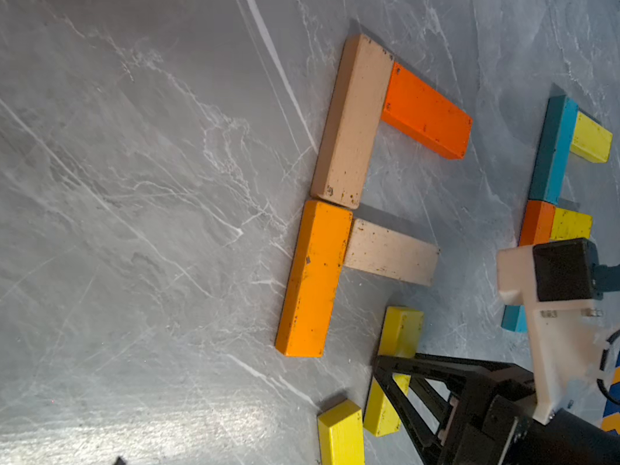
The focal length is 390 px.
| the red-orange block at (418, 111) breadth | 3.5 cm. |
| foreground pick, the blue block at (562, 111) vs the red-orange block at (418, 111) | The red-orange block. |
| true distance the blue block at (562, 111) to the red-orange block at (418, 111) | 19.9 cm. |
